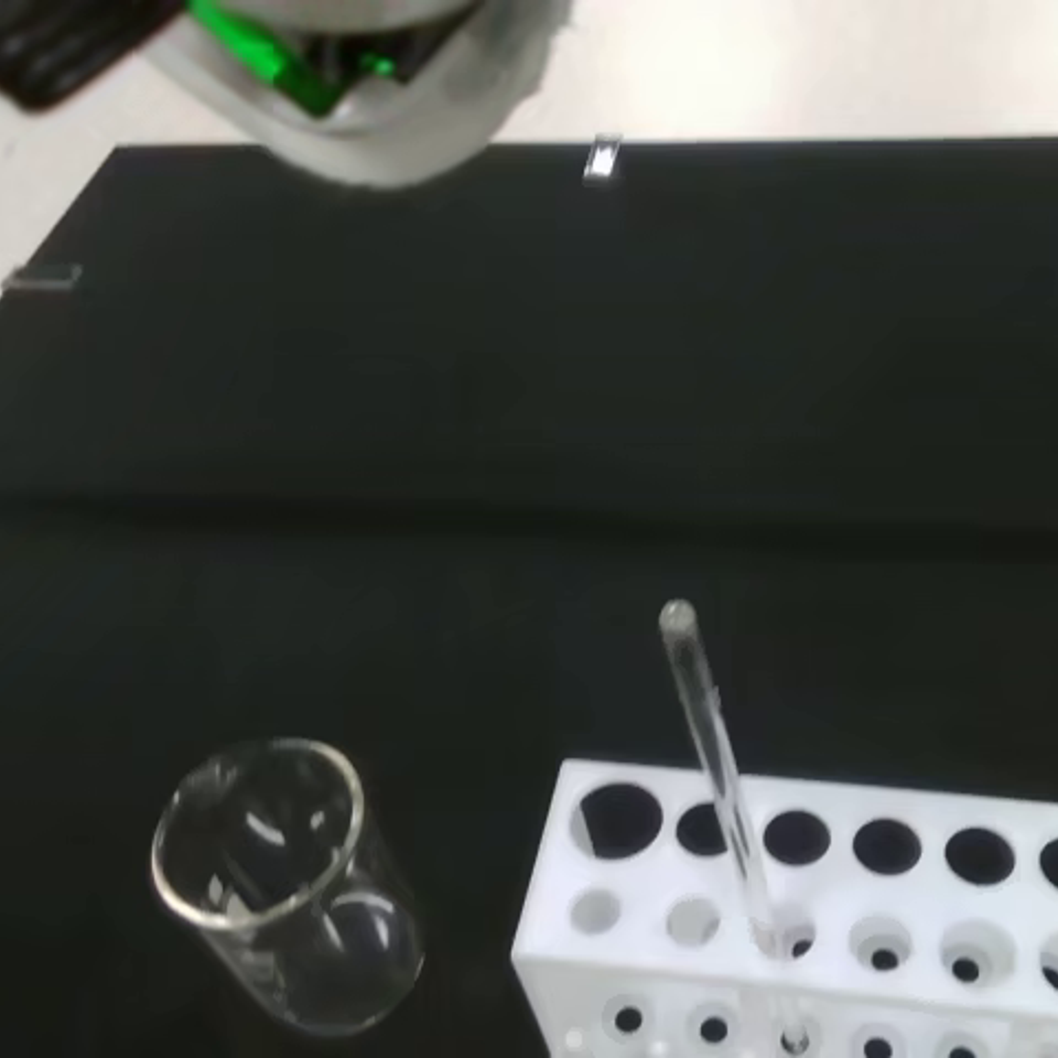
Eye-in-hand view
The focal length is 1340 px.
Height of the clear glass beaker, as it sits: 9.7 cm.
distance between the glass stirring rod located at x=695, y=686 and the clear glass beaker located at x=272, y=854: 24.5 cm.
